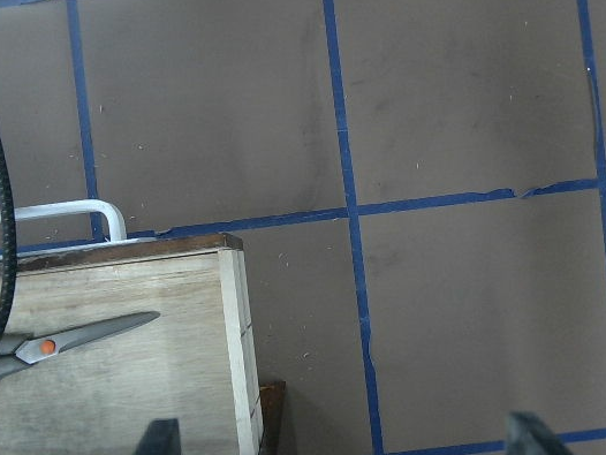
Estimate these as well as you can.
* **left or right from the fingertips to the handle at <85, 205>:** left
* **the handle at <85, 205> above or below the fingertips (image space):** above
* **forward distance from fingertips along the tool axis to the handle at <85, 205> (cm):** 20.3
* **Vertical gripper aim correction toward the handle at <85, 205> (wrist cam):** up
